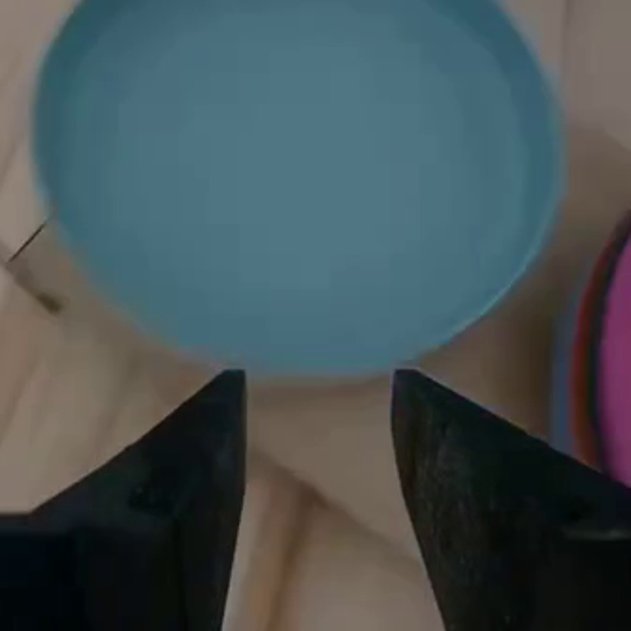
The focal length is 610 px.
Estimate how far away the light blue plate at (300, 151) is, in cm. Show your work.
Real size ≈ 18.6 cm
Edges: (36, 163), (560, 163)
Apparent size = 560 − 36 = 524 px
Distance = focal length × real size ÷ apparent size = 610 × 18.6 ÷ 524 = 21.7 cm
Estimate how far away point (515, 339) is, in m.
0.234
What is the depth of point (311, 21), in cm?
25.2
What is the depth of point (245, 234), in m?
0.226
